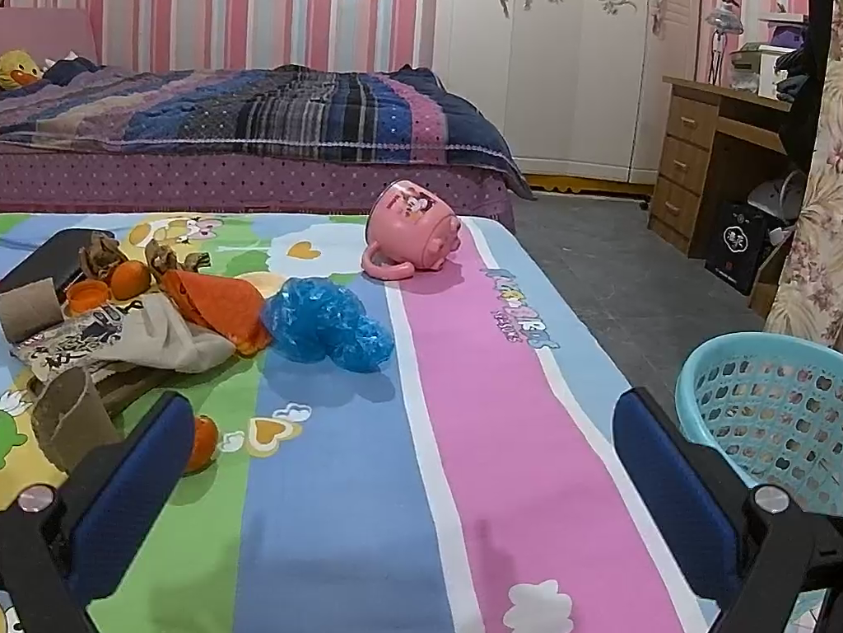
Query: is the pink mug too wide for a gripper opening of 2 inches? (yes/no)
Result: Yes.
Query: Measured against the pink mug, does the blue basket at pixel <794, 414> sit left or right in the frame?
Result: Right.
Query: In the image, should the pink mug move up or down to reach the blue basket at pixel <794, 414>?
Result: Down.
